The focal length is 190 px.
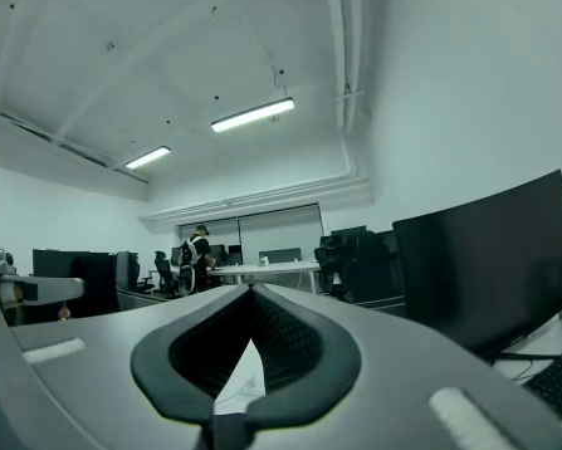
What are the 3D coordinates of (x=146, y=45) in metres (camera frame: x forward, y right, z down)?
(1.143, -1.421, -1.919)

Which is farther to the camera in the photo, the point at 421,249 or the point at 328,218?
the point at 328,218

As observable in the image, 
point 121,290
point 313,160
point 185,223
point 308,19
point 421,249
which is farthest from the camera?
point 185,223

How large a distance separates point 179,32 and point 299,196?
3.143 meters

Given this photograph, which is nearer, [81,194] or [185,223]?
[81,194]

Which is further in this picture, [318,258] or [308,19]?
[318,258]

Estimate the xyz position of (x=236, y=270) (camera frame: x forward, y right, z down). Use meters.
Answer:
(3.358, -0.776, 0.846)

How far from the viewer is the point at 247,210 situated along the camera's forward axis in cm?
397.8

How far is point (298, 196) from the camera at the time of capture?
11.727 ft

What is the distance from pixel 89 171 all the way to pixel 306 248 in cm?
500.5

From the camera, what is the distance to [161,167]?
13.310ft

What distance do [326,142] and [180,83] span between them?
8.969ft

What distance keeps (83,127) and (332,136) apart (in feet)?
15.909

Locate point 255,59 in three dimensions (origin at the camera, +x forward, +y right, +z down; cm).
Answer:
(183.7, -25.6, -210.5)

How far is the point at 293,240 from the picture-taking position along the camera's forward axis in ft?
12.562

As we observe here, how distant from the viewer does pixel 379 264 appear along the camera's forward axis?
3.740 ft

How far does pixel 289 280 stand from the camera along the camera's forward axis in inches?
143.22

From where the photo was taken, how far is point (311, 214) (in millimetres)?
3741

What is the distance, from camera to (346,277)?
1.165m

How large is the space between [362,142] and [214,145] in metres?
2.963

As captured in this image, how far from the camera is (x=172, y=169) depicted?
4.225m

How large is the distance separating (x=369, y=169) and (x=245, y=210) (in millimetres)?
2559

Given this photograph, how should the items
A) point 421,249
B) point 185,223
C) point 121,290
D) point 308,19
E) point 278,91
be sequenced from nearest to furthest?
point 421,249, point 121,290, point 308,19, point 278,91, point 185,223
